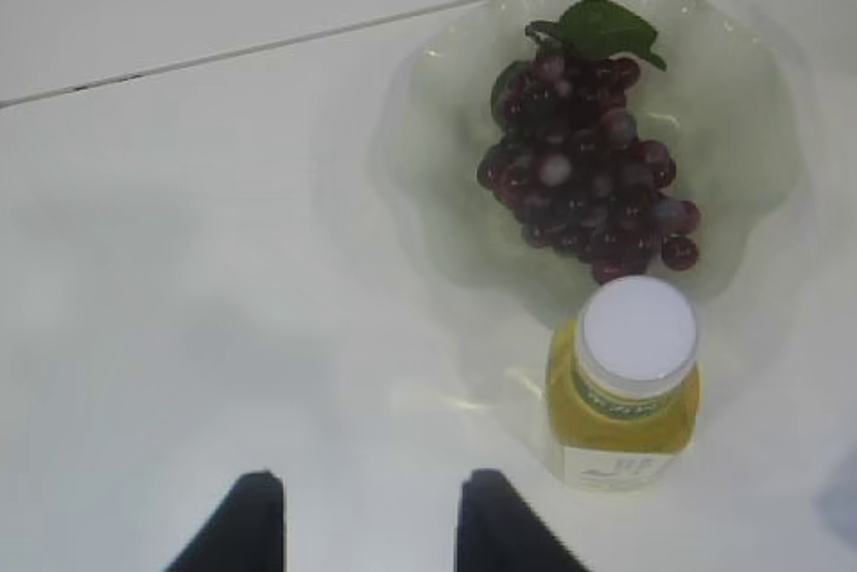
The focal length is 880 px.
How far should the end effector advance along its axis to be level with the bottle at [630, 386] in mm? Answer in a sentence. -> That'd be 172 mm.
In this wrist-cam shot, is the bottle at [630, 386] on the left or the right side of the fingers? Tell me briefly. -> Right, no doubt.
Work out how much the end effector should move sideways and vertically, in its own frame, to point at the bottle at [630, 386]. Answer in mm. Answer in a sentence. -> Shift 92 mm to the right and 63 mm down.
